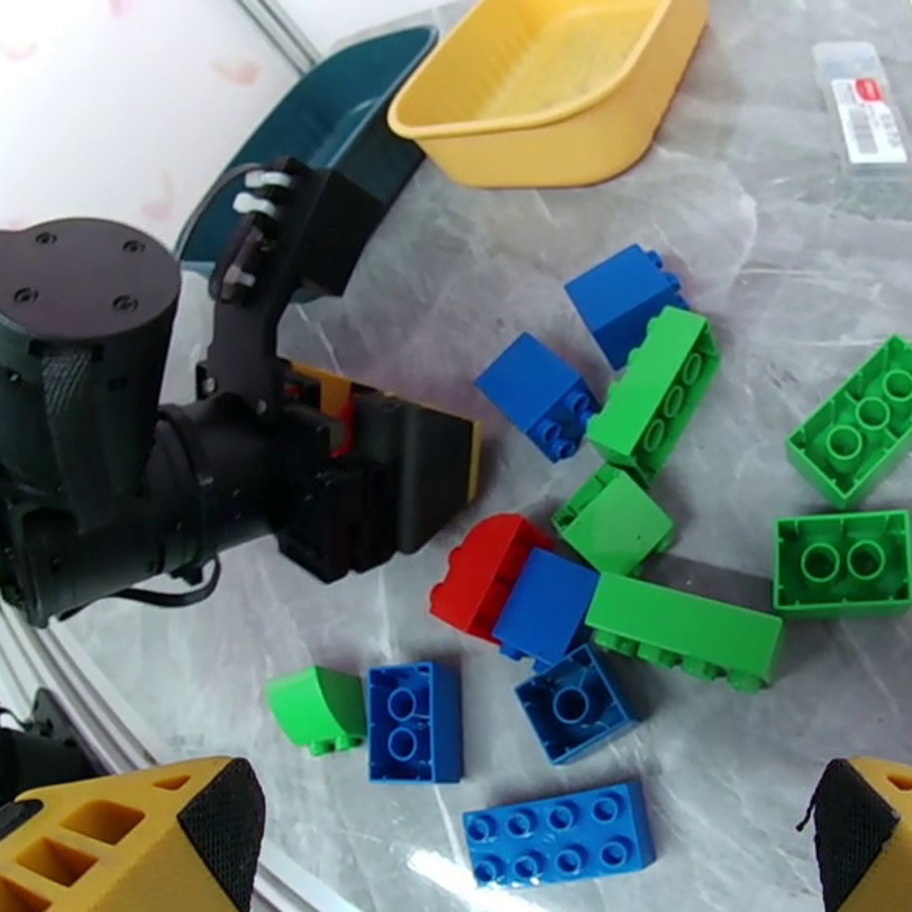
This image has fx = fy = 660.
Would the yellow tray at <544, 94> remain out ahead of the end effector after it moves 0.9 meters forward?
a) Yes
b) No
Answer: b
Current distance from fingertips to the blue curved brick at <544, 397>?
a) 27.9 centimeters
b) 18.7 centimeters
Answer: b
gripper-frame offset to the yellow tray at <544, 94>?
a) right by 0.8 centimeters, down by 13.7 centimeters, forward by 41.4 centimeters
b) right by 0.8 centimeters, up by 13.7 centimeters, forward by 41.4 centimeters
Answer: b
